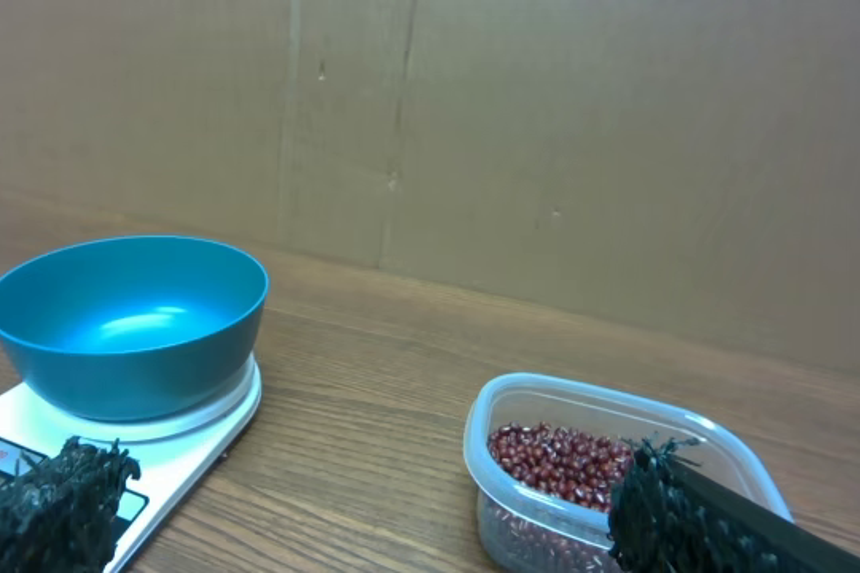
| jaw tips to the bowl at (121,317) forward along the gripper's pointing direction | 274 mm |
| required lateral move for the bowl at (121,317) | left |
